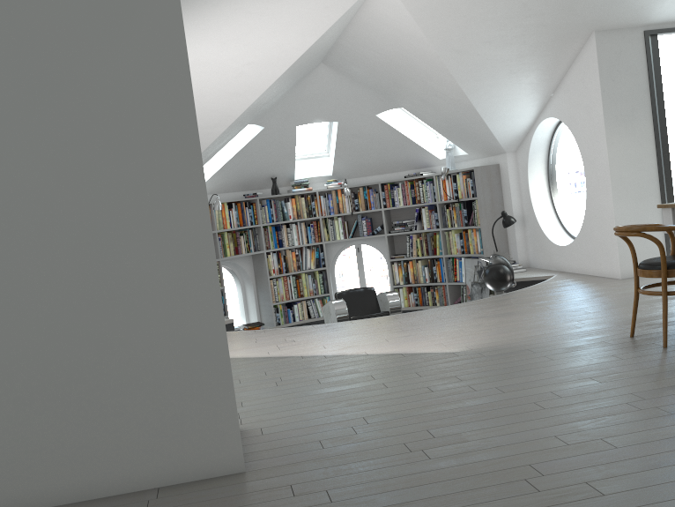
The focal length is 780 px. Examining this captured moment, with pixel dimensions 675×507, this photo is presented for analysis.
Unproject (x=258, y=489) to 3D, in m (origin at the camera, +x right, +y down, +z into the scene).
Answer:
(-0.31, 0.93, 3.08)

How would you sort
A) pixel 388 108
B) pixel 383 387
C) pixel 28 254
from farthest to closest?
pixel 388 108, pixel 383 387, pixel 28 254

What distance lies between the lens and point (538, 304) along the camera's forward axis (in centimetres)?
682

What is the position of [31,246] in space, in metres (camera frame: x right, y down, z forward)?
(-1.23, -0.03, 3.15)

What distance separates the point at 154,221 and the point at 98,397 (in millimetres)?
757

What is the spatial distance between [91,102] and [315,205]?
8.44 meters

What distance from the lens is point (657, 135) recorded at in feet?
25.5

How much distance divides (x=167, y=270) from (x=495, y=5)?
4840 mm

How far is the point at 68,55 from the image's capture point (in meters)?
3.15

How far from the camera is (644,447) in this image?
300cm

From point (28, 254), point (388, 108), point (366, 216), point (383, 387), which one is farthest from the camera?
point (366, 216)

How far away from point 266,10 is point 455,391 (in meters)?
3.74

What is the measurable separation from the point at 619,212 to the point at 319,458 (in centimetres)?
538

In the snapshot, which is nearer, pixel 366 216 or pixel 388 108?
pixel 388 108

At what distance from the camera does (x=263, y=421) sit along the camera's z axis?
13.5 ft

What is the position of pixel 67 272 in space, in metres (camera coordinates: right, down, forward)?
(-1.10, 0.08, 3.18)

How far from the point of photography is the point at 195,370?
129 inches

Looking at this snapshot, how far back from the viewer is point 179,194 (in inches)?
127

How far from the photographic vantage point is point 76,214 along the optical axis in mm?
3174

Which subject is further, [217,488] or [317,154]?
[317,154]

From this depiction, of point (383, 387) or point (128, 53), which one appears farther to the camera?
point (383, 387)

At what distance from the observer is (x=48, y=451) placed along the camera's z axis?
3.19m

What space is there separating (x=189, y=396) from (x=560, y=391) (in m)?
1.87
